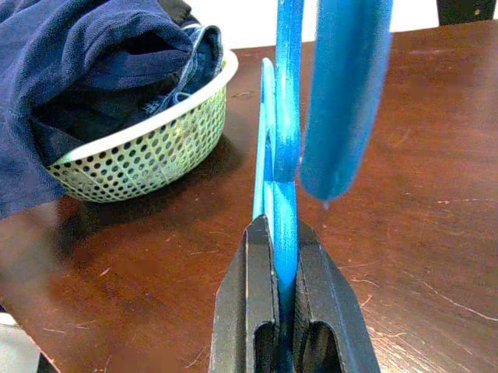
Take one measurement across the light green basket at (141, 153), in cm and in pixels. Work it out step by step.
Physical size ~ 16.3 cm
Opposite edges: (74, 197), (225, 99)
Size in the image = sqrt((225 - 74)**2 + (197 - 99)**2) = 180 px
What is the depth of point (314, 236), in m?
0.087
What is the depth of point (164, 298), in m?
0.220
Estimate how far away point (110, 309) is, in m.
0.226
